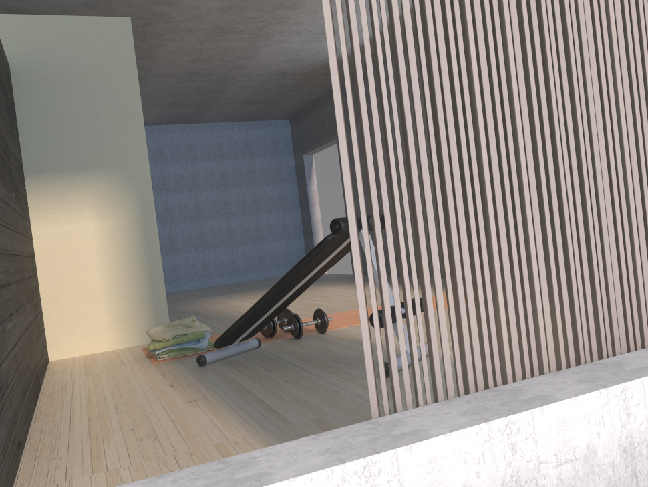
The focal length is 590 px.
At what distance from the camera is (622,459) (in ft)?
4.47

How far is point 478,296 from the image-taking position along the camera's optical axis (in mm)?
1475

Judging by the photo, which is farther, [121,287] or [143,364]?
[121,287]

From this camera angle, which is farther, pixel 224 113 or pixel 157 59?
pixel 224 113

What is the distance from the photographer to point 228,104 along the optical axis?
29.2 ft

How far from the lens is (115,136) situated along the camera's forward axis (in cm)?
452

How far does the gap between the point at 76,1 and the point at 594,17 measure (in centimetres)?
436

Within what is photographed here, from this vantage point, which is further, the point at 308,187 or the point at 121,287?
the point at 308,187

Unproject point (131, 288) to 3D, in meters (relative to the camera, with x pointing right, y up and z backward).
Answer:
(-1.47, -0.35, -4.52)

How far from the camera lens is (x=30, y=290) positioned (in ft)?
11.5

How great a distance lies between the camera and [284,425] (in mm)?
2186

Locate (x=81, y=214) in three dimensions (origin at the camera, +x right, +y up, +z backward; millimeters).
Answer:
(-1808, 216, -4404)

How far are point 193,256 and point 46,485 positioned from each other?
26.9ft

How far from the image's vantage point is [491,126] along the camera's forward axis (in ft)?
4.93

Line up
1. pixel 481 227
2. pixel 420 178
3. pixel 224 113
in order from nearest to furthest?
pixel 481 227 < pixel 420 178 < pixel 224 113

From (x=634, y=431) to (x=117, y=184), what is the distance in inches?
157

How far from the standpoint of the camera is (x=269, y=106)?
936 centimetres

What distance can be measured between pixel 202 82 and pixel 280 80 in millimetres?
1036

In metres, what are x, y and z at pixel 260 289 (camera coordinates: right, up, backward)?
(-0.89, -0.64, -8.22)

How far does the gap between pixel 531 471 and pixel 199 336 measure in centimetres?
286

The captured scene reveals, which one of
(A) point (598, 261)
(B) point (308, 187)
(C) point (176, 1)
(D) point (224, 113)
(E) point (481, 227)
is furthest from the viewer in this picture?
(B) point (308, 187)

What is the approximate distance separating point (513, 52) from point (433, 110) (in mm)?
270

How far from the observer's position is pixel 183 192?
9901mm
